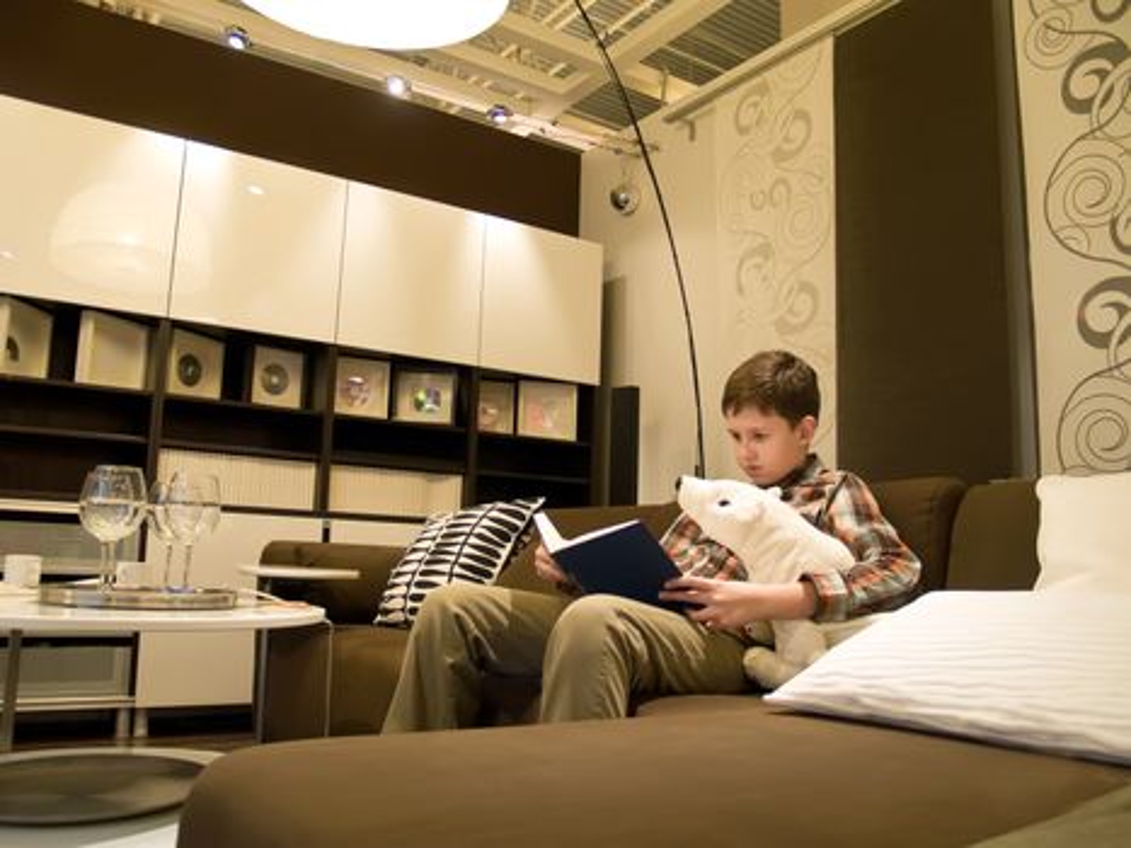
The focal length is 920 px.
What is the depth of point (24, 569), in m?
1.647
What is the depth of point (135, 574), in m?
1.649
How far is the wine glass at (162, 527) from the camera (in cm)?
150.2
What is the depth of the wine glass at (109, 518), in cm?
140.4
